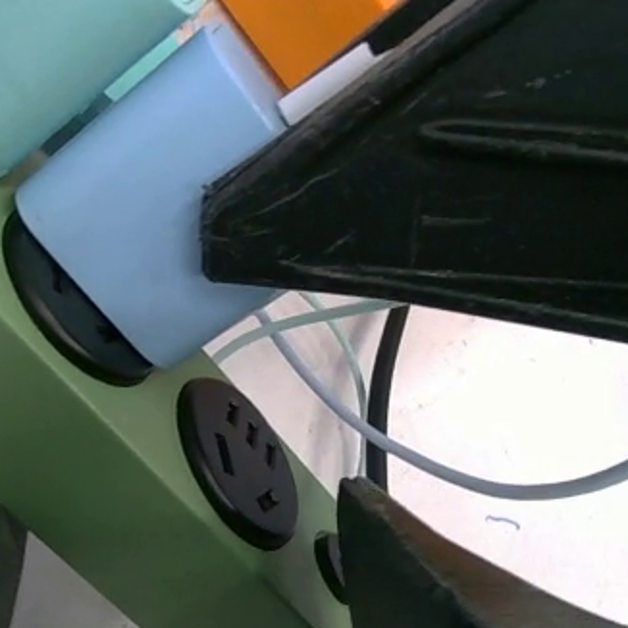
Starting from the middle of the photo, should the arm slide left or right to avoid the light-blue charger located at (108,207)? Answer: right
Turn the image a quarter turn counterclockwise. Which of the socket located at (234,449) or the light-blue charger would then be further right? Answer: the socket
If the light-blue charger is handed over to where the socket sits, which way does it travel in the image, right or left? Answer: right
Ranking the objects by how close they appear to the image's bottom edge, closest first, does the socket rank above the light-blue charger? Answer: yes
